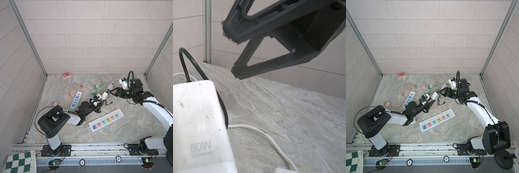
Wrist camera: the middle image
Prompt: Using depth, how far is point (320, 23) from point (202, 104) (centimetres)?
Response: 12.2 cm

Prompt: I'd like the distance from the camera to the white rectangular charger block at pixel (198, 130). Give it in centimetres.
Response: 7.7 cm

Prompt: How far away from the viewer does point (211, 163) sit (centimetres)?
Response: 7.0 cm

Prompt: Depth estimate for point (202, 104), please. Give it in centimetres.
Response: 8.6 cm

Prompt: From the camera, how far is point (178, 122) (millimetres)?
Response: 77 mm

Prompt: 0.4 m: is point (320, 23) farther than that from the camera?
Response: no

